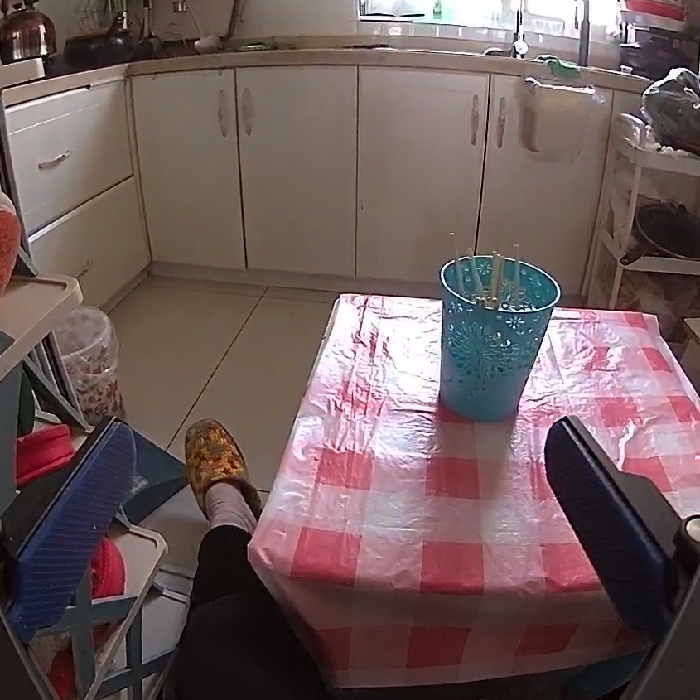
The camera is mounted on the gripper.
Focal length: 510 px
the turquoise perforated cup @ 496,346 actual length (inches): 7.8
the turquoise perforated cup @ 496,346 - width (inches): 4.5
